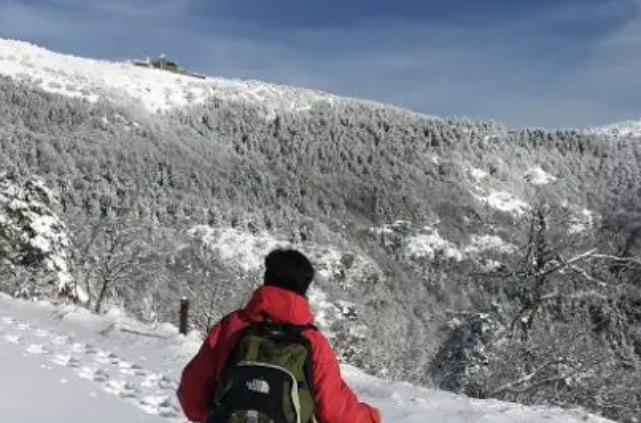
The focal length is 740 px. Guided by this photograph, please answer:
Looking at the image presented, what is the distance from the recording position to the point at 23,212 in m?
32.7

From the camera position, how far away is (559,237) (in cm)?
2022

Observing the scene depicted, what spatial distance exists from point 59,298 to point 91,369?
23.0 m

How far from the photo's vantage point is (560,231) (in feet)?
66.7

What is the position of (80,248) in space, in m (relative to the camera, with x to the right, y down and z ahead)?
(-15.43, 2.41, 46.47)

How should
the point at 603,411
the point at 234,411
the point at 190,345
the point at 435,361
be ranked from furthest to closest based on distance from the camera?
the point at 435,361 → the point at 603,411 → the point at 190,345 → the point at 234,411

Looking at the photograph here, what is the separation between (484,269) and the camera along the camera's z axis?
71.1 ft

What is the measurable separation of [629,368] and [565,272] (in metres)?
4.70

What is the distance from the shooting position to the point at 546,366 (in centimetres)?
1902

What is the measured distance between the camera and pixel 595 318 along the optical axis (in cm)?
2626

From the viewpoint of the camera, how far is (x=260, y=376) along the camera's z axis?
3372 mm

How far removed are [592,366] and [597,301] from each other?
5.73 ft

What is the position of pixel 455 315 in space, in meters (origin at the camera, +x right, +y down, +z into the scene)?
(3.90, 3.05, 21.54)

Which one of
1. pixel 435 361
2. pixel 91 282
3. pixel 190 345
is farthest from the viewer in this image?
pixel 91 282

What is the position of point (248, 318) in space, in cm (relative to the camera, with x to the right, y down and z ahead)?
(-35, 53, 356)

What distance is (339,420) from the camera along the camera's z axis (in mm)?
3515

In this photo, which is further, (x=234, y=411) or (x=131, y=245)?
(x=131, y=245)

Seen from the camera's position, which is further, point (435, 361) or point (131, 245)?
point (131, 245)

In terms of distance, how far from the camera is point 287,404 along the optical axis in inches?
133

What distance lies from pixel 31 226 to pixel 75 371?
22.3m

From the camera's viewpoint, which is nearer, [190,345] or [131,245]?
[190,345]

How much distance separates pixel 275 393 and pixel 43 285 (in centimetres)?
3219

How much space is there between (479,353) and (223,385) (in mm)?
19517
